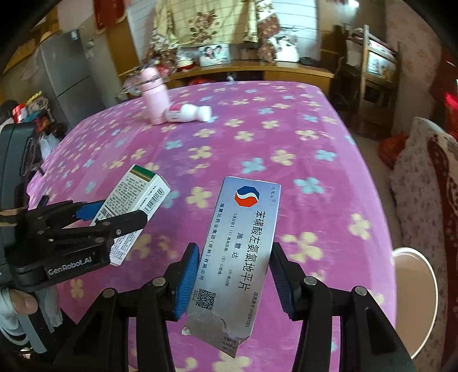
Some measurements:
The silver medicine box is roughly 4.3 centimeters across.
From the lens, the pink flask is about 36.2 centimeters away.
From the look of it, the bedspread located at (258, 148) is 30.8 centimeters from the camera.
